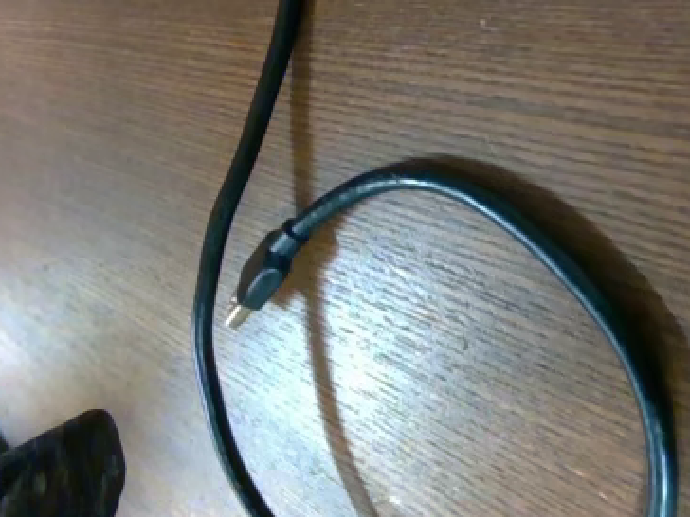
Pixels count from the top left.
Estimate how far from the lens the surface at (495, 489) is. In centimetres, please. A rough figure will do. 14 cm.
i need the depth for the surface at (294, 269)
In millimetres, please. 180 mm.
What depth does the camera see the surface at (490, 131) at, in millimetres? 125 mm.
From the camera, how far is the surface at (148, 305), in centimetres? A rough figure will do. 25 cm.
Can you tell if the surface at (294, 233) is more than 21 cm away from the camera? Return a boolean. False
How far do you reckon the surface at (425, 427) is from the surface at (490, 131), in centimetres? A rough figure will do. 8 cm.
